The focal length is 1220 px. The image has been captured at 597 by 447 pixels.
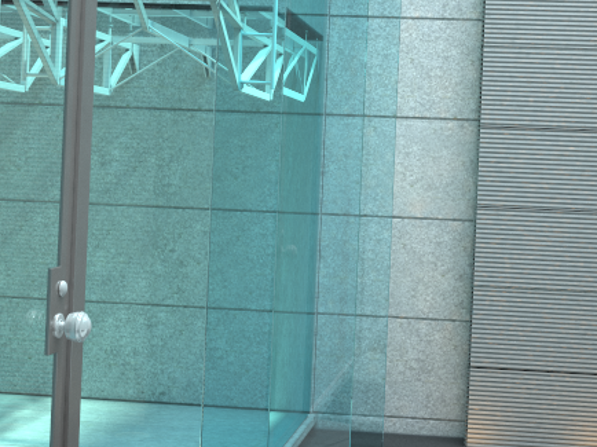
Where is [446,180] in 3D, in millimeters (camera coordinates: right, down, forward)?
(595, -172, 4875)

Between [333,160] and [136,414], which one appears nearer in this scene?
[136,414]

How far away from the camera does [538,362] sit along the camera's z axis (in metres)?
4.66

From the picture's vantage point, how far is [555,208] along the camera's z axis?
4634mm

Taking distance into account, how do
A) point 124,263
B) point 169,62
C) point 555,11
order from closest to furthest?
point 124,263 → point 169,62 → point 555,11

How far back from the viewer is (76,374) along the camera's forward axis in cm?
215

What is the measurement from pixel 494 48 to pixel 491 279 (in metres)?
0.89

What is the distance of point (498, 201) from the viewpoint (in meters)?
4.67

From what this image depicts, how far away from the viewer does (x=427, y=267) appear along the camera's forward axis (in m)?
4.90

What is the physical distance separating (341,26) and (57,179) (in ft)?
3.89

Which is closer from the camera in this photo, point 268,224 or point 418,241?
point 268,224

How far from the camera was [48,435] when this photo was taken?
206 cm

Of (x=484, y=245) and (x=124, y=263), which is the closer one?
(x=124, y=263)

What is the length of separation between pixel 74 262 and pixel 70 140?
21 centimetres

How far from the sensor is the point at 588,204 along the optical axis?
15.1 ft

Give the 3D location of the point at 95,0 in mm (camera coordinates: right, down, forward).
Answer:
(-354, -390, 2137)

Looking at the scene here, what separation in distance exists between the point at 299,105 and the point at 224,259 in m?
0.43

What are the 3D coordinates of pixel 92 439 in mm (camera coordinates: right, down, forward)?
(-376, 395, 2278)

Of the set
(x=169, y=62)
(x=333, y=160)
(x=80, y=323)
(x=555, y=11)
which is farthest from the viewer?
(x=555, y=11)

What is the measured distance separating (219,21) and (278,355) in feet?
2.80

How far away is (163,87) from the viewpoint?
2.61m

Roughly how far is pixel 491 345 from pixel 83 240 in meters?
2.81

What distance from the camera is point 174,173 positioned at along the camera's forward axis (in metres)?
2.74
